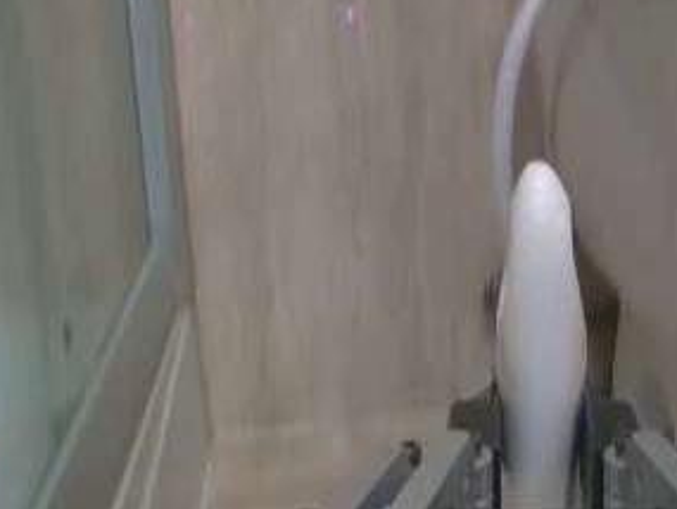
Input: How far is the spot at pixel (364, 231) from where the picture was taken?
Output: 76.1 centimetres
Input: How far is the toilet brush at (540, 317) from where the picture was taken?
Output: 16.2 centimetres
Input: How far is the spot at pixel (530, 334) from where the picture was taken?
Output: 16.4 centimetres
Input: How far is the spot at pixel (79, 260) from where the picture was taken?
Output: 67.1 centimetres
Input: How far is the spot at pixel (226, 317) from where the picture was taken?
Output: 77.3 centimetres
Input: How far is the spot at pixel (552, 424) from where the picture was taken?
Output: 16.4 centimetres
